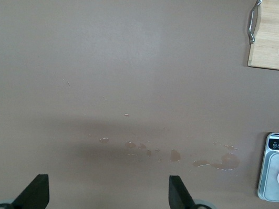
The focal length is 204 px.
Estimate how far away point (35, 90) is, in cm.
55.4
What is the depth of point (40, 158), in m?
0.579
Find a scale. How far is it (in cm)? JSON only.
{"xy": [270, 175], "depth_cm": 56.7}
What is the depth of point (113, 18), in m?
0.534
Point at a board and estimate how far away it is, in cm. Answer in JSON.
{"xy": [270, 27], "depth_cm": 54.1}
